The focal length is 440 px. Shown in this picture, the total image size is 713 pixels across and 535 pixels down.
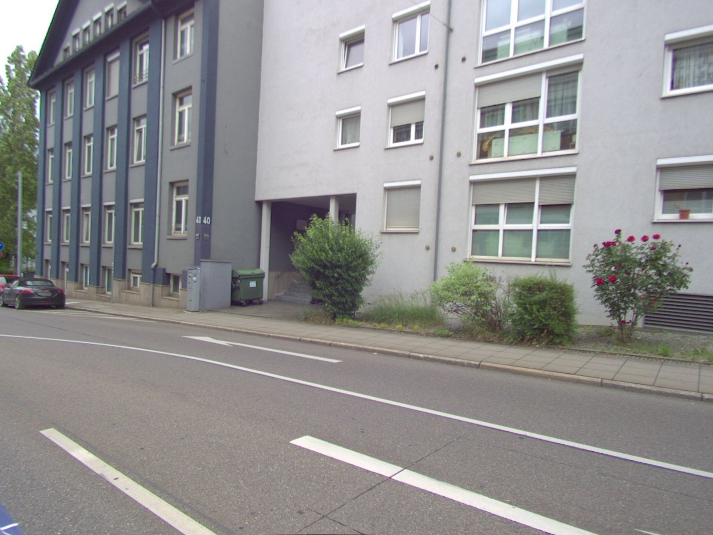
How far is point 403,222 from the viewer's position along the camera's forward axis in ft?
48.1

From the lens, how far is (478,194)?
1314cm

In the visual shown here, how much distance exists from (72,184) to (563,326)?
87.0 ft

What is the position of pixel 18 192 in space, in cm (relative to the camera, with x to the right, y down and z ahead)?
(-2850, -617, 3560)

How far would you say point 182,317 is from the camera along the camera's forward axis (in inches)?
590

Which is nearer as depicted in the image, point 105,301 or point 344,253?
point 344,253

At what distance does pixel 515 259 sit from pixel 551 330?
330 centimetres

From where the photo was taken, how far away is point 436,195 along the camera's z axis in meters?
13.8

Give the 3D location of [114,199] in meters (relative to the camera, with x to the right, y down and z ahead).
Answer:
(-12.23, -3.31, 21.66)

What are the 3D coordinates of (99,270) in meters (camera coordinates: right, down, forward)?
(-13.71, 0.14, 22.77)

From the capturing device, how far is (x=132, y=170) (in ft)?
67.9

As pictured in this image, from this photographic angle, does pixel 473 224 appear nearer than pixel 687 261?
No

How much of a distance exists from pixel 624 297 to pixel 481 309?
109 inches

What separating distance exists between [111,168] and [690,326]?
79.5ft

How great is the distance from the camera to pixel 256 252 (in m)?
19.2

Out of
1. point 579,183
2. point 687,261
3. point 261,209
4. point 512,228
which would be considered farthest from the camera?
point 261,209

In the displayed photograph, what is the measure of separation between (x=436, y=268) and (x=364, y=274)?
7.40ft

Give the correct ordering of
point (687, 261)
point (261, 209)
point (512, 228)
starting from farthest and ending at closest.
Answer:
point (261, 209) → point (512, 228) → point (687, 261)

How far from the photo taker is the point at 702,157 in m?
10.1

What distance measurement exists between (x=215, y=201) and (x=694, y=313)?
15201mm

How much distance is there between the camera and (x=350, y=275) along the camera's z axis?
1282 centimetres

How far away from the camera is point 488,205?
516 inches

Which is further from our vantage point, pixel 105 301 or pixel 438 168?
pixel 105 301
